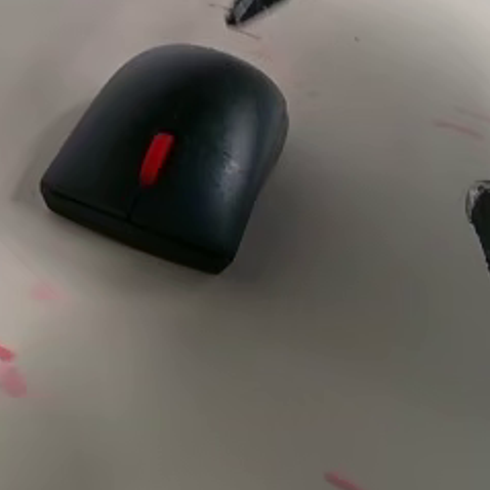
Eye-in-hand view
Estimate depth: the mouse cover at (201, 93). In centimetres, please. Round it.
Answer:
25
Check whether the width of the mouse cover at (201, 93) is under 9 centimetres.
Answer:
Yes
